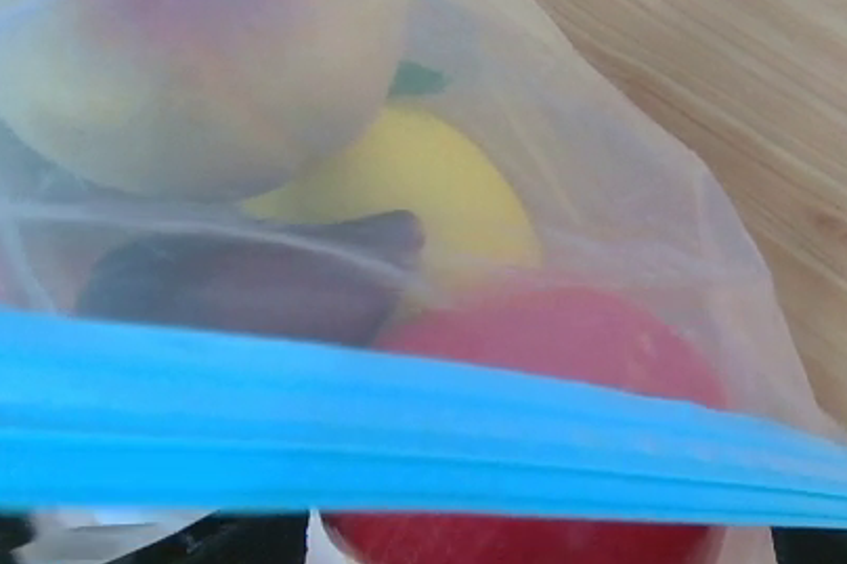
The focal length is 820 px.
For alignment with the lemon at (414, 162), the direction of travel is left.
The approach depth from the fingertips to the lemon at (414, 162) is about 12.4 cm.
